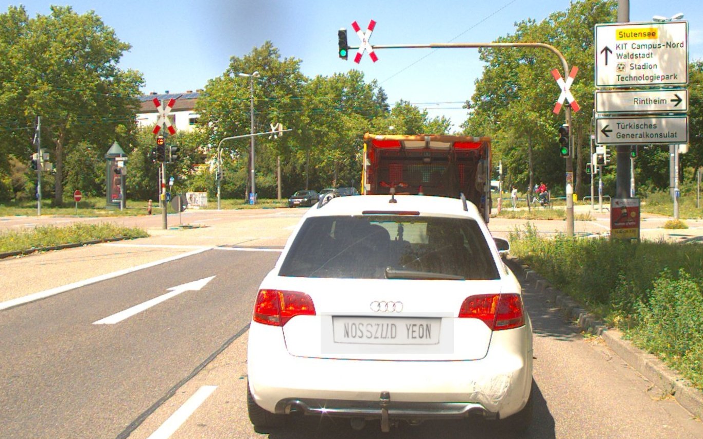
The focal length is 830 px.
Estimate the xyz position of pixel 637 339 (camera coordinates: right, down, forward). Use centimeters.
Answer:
(266, 106, 762)

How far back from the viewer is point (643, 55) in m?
17.9

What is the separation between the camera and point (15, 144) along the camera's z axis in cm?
7511

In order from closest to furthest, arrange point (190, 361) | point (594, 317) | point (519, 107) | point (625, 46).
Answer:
point (190, 361)
point (594, 317)
point (625, 46)
point (519, 107)

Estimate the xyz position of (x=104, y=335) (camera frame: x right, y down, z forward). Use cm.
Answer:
(-252, 113, 876)

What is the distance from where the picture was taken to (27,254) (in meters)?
18.8

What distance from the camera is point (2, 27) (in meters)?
69.2

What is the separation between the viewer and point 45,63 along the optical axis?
219 ft

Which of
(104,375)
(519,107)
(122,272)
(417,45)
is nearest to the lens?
(104,375)

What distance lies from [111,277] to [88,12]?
6198 cm

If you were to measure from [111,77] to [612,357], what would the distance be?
68.6 m

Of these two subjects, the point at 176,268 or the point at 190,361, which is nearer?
the point at 190,361

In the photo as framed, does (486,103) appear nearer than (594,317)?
No

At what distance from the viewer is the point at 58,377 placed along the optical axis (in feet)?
22.4

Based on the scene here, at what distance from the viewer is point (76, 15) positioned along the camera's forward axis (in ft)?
240

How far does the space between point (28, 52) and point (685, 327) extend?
67.0 metres

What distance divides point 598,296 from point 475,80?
59.7m

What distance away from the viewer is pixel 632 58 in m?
17.9

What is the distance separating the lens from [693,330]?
6230mm

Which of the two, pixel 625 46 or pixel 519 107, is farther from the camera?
pixel 519 107

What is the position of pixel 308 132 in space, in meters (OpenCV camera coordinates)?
(-4.09, -7.96, 79.57)

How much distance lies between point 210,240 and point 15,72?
52496mm

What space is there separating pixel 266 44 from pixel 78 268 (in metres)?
63.3
